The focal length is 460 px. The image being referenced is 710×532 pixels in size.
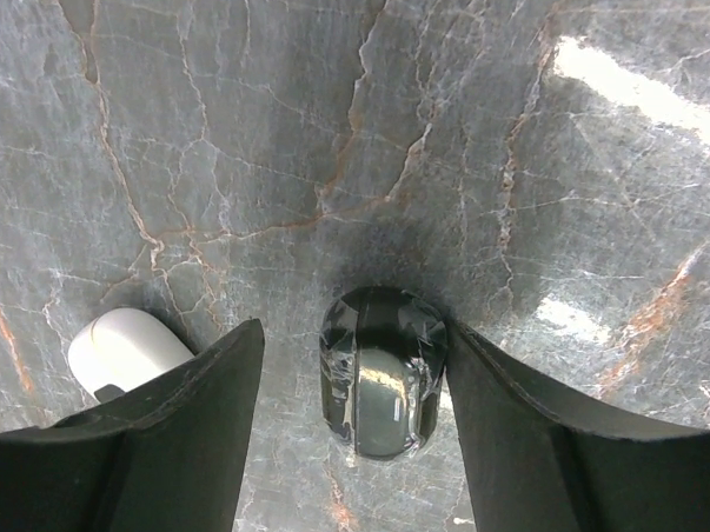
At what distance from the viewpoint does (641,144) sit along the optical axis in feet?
0.366

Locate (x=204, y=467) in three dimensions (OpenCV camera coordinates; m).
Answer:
(-0.030, 0.040, 0.091)

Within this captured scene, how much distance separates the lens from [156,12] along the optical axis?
0.125 m

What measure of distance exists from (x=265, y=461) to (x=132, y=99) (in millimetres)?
161

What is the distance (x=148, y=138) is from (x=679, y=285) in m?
0.163

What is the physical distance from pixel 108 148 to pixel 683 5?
0.160 metres

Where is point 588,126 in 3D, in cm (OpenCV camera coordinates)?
(5.8, -3.5, 11.3)

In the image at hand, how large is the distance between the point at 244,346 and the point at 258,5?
0.089 meters

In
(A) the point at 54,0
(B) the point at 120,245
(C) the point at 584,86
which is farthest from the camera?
(B) the point at 120,245

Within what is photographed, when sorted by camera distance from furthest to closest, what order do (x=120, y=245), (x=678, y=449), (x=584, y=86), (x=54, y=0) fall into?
(x=120, y=245) > (x=54, y=0) > (x=584, y=86) > (x=678, y=449)

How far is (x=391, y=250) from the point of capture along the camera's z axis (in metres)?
0.143

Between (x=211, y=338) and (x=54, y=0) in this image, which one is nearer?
(x=54, y=0)

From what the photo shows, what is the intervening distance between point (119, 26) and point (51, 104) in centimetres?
3.9

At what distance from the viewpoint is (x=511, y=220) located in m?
0.129

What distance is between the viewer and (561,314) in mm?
139

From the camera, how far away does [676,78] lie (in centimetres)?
10.4

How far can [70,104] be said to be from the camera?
14.5cm

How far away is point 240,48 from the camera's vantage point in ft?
0.407

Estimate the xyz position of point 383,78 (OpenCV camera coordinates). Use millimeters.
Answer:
(7, -49, 119)

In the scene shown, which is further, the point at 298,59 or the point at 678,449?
the point at 298,59

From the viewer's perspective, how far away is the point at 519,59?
0.109 metres

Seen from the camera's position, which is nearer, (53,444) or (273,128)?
(53,444)
